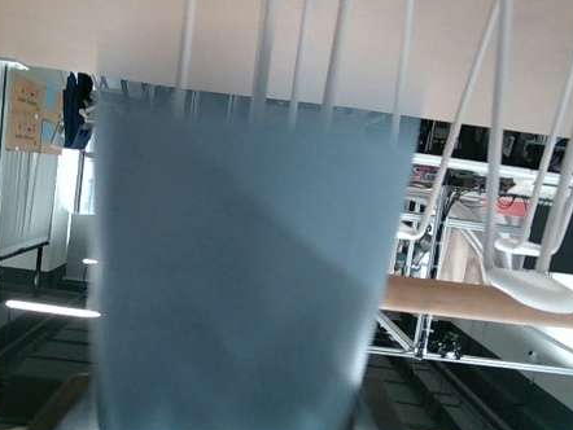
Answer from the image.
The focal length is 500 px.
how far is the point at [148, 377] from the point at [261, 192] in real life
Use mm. Straight line: 49 millimeters.
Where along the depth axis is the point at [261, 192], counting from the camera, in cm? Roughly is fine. About 10 centimeters.
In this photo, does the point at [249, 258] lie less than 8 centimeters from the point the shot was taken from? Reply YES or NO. NO
